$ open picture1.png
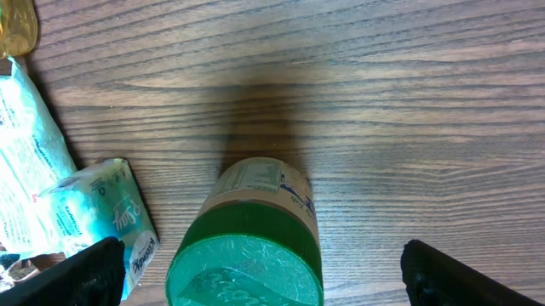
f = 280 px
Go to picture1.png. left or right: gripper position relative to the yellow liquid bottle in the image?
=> right
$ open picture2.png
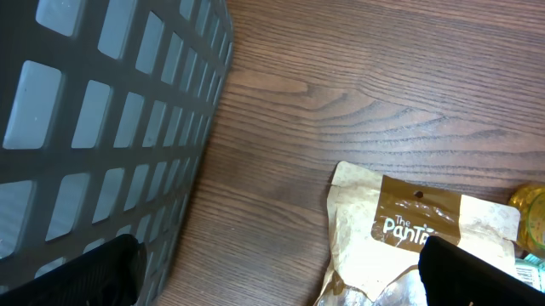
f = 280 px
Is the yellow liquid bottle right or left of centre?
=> right
